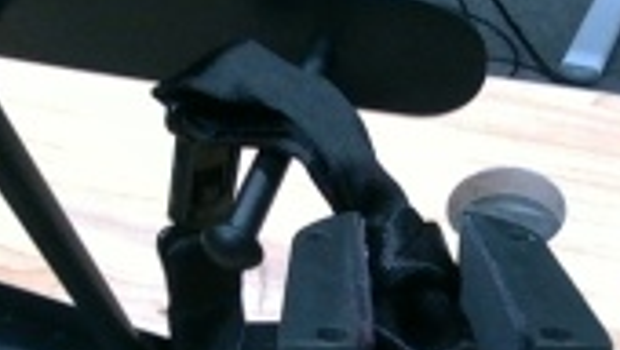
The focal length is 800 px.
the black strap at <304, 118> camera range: 104 millimetres
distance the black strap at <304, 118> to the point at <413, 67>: 25 millimetres
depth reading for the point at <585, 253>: 311 millimetres
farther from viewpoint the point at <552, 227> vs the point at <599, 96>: the point at <599, 96>
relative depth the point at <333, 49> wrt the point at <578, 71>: -1216 millimetres
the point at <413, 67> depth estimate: 121 millimetres
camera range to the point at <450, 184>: 351 millimetres
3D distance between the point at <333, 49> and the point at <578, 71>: 1304 millimetres
